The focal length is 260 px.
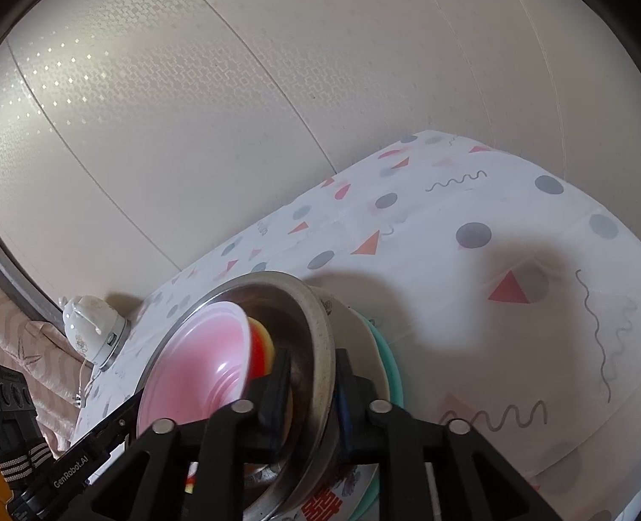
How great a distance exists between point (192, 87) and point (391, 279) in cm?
41.3

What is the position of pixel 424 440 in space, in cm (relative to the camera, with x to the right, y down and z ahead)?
(3.2, 5.3, 6.0)

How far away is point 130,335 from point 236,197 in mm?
369

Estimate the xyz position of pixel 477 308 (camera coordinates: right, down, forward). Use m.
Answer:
(0.098, 0.028, 0.138)

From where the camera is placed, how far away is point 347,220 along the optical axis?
0.275 metres

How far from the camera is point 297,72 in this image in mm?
330

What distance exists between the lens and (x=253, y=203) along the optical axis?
44.7 cm

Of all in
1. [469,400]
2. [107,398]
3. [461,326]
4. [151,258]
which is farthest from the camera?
[151,258]

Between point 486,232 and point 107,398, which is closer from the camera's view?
point 486,232

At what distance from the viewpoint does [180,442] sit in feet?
0.182

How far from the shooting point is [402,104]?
370mm

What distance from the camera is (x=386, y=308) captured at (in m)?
0.174

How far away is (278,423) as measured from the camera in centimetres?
6.9

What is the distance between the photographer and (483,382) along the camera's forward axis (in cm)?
10.7

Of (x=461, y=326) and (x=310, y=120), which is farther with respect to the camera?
(x=310, y=120)

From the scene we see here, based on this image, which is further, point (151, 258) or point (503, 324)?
point (151, 258)

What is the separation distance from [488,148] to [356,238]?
0.651 ft

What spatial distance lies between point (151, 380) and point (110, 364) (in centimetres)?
46.0

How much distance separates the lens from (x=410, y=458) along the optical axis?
0.050 meters

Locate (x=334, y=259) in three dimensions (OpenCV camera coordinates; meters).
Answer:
(0.013, -0.001, 0.236)

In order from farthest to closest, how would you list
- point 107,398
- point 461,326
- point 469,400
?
point 107,398, point 461,326, point 469,400

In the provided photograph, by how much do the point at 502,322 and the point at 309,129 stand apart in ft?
1.250

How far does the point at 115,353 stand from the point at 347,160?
0.612m
